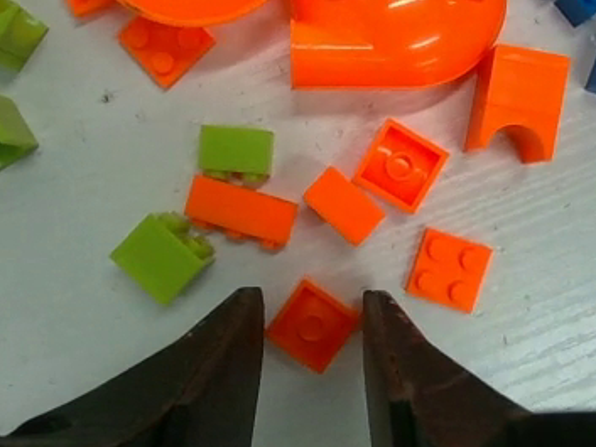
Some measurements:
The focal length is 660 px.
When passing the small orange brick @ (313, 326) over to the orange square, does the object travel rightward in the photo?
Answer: Yes.
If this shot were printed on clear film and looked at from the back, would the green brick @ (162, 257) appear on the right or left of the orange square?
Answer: Right.
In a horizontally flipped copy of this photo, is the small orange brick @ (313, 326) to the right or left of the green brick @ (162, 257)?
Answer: Left.
